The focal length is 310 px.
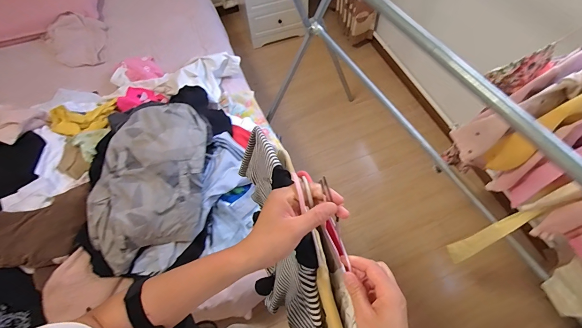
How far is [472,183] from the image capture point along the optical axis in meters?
1.348

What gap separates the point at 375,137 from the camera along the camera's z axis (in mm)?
1818

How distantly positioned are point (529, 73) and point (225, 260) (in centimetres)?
79.7

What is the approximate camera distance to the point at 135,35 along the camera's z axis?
1.479 metres

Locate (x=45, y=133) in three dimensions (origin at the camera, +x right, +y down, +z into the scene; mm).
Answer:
(-835, -105, 1052)

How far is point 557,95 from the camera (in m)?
0.667

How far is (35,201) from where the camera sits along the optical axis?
929 mm

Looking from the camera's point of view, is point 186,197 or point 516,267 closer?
point 186,197

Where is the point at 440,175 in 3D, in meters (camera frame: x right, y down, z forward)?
(0.798, 0.064, 1.649)

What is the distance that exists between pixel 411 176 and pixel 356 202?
13.61 inches

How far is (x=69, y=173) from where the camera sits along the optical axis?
100.6 cm

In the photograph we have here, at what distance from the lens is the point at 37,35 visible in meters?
1.417

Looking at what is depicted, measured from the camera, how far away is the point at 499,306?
1.356 metres

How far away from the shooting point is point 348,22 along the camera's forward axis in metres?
2.046

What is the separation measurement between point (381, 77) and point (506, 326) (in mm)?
1579

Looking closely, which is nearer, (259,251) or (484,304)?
(259,251)

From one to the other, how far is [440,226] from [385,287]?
1289mm

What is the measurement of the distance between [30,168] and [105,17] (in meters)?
0.960

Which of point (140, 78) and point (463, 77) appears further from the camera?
point (140, 78)

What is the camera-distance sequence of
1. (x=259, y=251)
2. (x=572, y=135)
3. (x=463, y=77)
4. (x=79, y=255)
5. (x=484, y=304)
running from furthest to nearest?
(x=484, y=304), (x=79, y=255), (x=572, y=135), (x=463, y=77), (x=259, y=251)

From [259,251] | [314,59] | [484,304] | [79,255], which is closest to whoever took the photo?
[259,251]

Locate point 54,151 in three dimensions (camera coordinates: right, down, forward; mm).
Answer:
(-775, -42, 1013)

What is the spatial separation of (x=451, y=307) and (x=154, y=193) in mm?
1363
